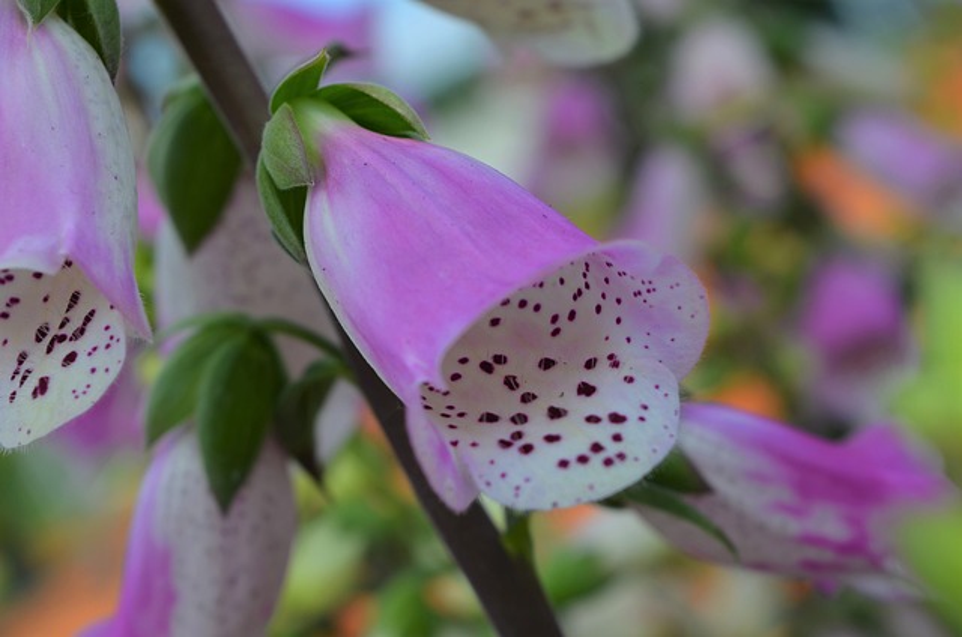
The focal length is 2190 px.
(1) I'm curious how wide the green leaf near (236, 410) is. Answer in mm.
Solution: 8 millimetres
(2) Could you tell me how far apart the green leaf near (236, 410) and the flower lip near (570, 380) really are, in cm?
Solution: 5.1 centimetres
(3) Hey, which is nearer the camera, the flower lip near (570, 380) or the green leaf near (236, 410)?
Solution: The flower lip
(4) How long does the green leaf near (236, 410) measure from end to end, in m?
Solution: 0.019 metres
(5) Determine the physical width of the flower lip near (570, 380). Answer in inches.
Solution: 1.0 inches
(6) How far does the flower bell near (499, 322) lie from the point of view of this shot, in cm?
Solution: 19.6 centimetres
